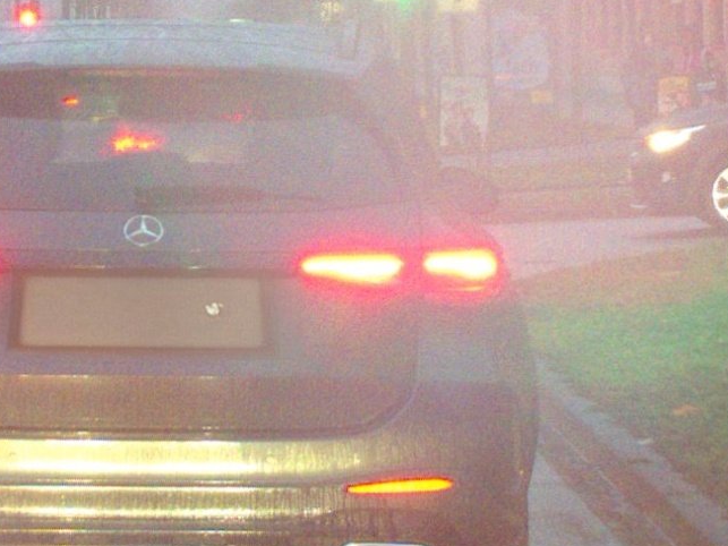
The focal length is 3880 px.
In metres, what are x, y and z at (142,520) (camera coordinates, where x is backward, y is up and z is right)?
(-8.37, -0.53, -0.48)

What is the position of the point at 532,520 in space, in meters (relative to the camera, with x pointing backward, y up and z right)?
(-8.44, -0.53, 0.36)

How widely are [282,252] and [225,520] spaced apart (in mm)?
589

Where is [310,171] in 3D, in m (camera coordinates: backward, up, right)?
(-8.38, 0.22, -0.11)

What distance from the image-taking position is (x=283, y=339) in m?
8.36

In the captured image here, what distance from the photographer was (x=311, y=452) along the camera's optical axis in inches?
330

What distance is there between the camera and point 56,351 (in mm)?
8330

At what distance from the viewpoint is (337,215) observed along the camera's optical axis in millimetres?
8415

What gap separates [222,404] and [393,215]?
0.55m

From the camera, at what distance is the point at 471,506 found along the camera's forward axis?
8347mm

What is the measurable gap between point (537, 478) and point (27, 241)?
1225mm

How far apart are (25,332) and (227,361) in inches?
17.6

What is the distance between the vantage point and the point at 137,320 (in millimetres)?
8436

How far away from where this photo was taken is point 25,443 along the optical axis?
8.40m

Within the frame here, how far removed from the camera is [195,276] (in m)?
8.39

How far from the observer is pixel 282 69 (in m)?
8.39

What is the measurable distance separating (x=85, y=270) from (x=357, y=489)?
75 cm

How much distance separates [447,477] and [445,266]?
46 centimetres
